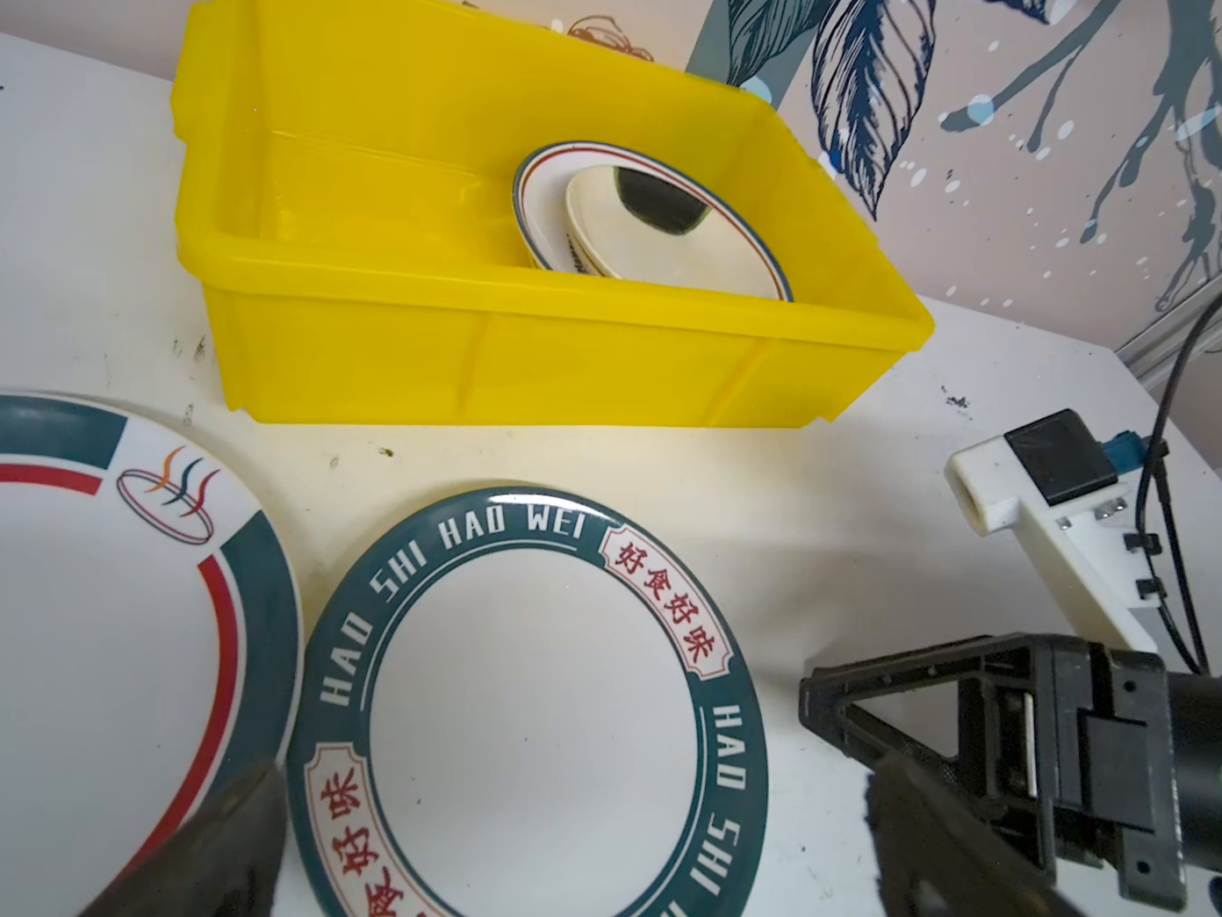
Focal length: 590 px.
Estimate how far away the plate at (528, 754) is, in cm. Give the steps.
Actual size ≈ 17.8 cm
Edge pixels: (293, 736), (763, 736)
Size in the image = 763 - 293 = 470 px
Depth = focal length × actual size / size in the image = 590 × 17.8 / 470 = 22.3 cm
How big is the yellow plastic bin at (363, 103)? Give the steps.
Actual size ≈ 34.9 cm
Edge pixels: (186, 162), (891, 365)
Size in the image = √((891 - 186)² + (365 - 162)²) = 734 px
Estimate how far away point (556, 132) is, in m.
0.424
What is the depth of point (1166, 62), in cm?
46.9
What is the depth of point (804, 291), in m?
0.407
